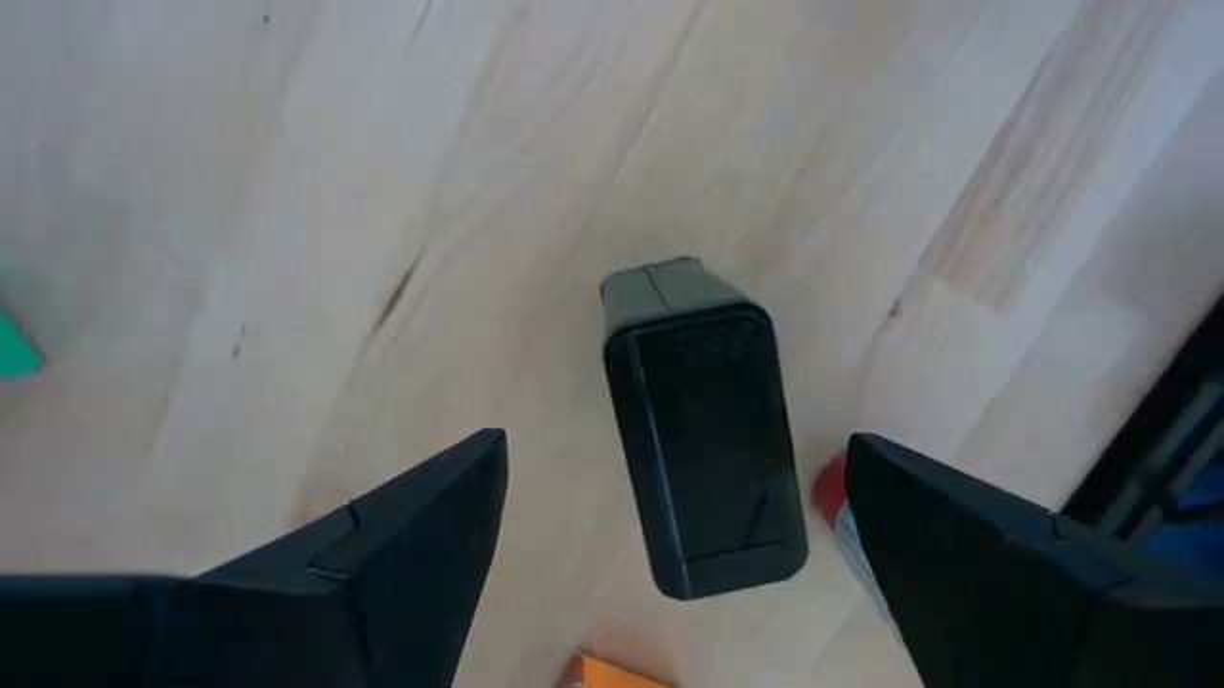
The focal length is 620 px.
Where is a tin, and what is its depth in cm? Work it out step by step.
Pixel: (704, 450)
Endpoints: (622, 442), (785, 408)
Apparent size = √((785 - 622)² + (442 - 408)²) = 167 px
True size ≈ 3.1 cm
Distance from the camera = focal length × true size / apparent size = 620 × 3.1 / 167 = 11.5 cm
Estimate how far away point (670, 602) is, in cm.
21.6
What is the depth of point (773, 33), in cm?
17.3
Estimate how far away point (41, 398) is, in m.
0.193
